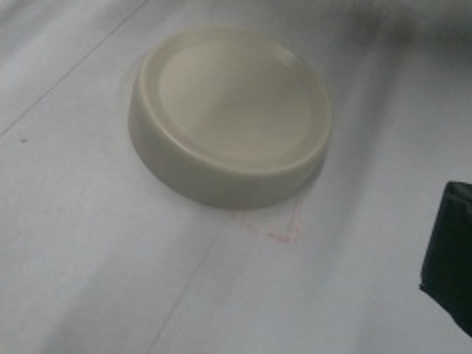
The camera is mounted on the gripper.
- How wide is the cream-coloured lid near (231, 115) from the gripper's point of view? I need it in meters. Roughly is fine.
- 0.08 m
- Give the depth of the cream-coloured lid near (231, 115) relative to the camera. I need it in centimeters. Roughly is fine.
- 17 cm
